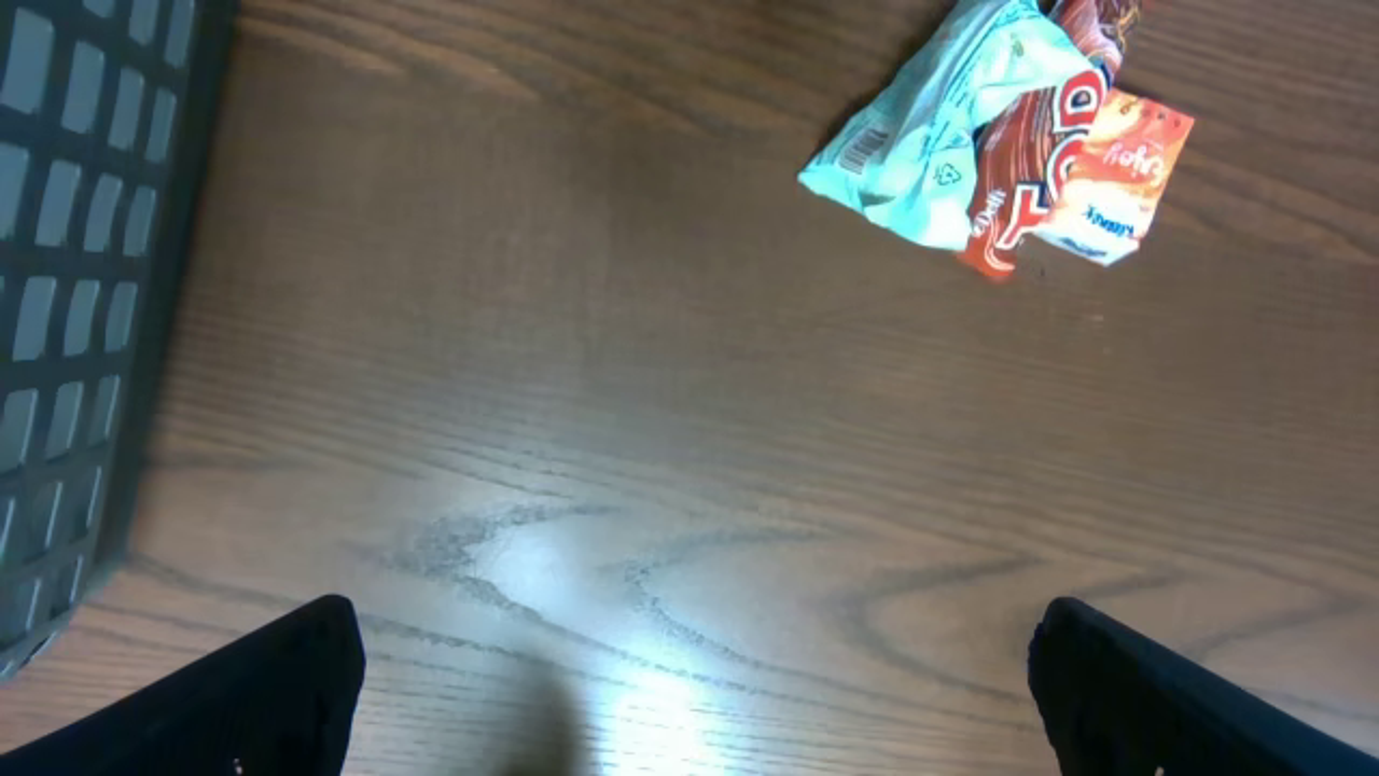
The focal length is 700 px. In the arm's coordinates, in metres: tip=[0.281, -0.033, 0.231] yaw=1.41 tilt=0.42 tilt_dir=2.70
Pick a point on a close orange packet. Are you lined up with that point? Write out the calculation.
Close orange packet: pixel (1099, 223)
Spot straight below the gripper: (632, 433)
Gap right in the picture ≈ 0.209 m
Gap up in the picture ≈ 0.098 m
Picture right, in the arm's axes = (cos(yaw), sin(yaw)) = (cos(1.41), sin(1.41)) = (0.160, 0.987)
Picture up, in the arm's axes = (-sin(yaw), cos(yaw)) = (-0.987, 0.160)
Move = gap right × picture right + gap up × picture up = 0.209 × (0.160, 0.987) + 0.098 × (-0.987, 0.160) = (-0.063, 0.222) m
New position = tip + move = (0.281, -0.033) + (-0.063, 0.222) = (0.218, 0.189) m
Length of the move = √((-0.063)² + 0.222²) = 0.231 m
Lined up (within 0.02 m)? 0.231 ≥ 0.02, so no
